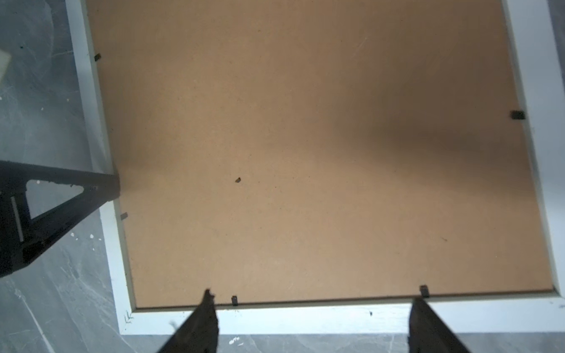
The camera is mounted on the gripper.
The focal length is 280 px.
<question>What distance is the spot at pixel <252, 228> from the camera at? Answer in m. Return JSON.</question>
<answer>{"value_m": 0.226}</answer>
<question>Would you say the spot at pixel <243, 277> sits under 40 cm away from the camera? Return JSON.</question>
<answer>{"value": true}</answer>
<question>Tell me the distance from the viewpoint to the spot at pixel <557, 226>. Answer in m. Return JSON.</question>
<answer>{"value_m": 0.155}</answer>
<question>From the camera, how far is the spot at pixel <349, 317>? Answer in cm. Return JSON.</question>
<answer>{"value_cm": 20.7}</answer>
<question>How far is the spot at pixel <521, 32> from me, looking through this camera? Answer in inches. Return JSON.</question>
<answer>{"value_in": 5.9}</answer>
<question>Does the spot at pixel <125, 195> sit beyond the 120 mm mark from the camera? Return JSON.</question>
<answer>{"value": true}</answer>
